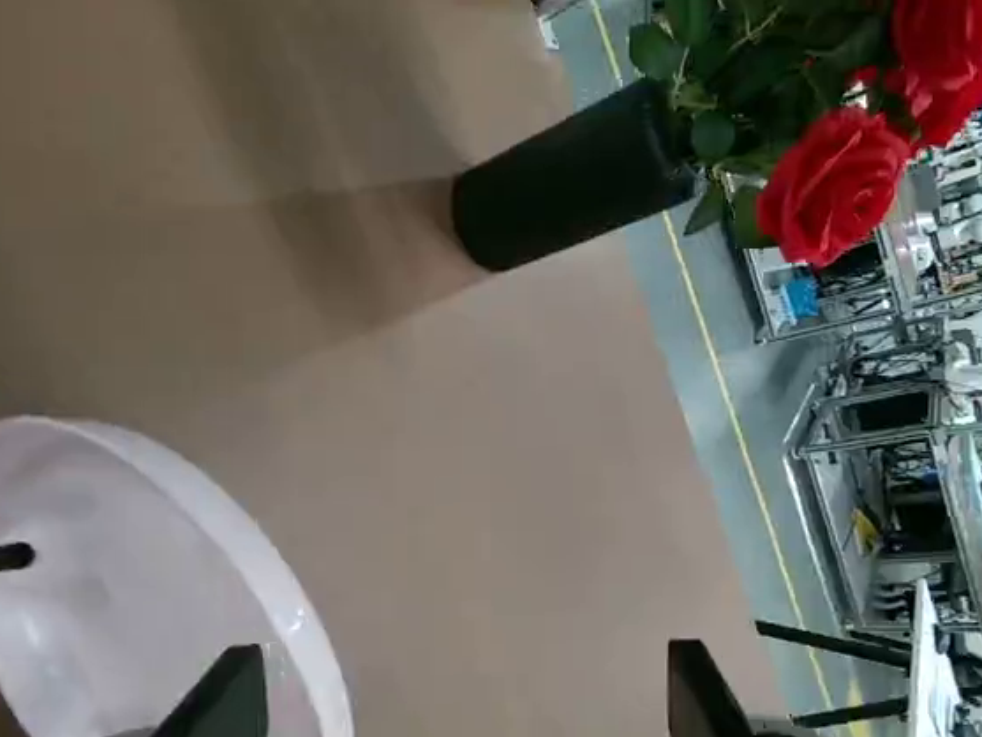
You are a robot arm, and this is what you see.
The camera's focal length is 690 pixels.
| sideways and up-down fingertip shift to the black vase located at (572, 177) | 5 centimetres right, 18 centimetres up. |
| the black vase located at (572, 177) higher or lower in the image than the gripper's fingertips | Higher. |
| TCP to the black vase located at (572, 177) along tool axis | 38 centimetres. |
